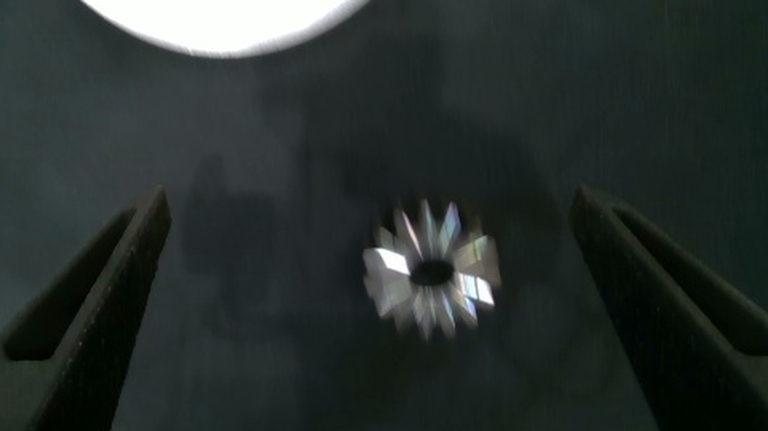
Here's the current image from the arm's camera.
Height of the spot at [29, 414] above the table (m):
0.123
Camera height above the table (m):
0.176
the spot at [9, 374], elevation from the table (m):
0.118
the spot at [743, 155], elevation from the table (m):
0.000
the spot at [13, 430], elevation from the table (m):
0.126
